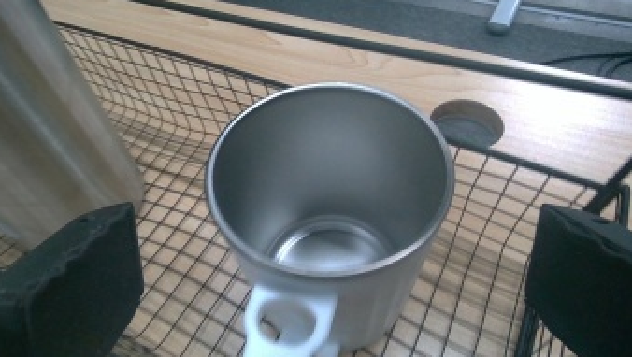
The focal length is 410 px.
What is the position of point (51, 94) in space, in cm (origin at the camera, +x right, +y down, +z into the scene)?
(-12.2, -3.9, 18.3)

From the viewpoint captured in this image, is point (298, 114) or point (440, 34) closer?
point (298, 114)

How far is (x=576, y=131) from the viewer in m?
0.28

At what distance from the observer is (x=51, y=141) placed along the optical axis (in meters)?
0.19

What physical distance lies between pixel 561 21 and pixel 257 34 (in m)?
1.49

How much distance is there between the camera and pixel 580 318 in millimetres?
77

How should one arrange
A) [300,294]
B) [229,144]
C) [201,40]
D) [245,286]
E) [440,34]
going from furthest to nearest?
[440,34], [201,40], [245,286], [229,144], [300,294]

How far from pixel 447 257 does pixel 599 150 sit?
0.438 feet

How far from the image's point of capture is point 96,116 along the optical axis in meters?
0.22

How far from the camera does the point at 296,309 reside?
0.13 m

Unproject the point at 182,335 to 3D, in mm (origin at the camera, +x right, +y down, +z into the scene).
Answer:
(-72, 84, 210)

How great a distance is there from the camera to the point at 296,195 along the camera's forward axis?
0.694 ft

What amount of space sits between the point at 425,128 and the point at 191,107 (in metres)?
0.22

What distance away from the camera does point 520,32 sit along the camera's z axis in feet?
4.71

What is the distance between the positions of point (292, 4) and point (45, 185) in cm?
158.5

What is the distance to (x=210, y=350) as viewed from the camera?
8.07 inches
